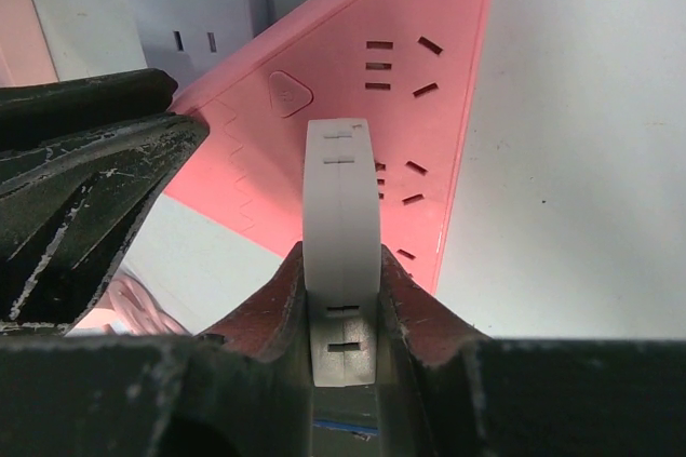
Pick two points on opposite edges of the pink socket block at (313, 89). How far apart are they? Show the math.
True size ≈ 8.2 cm
Edge pixels: (213, 71), (467, 118)
Apparent size = √((467 − 213)² + (118 − 71)²) = 258 px
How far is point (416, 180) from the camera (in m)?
0.163
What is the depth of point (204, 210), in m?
0.183
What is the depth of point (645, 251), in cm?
17.5
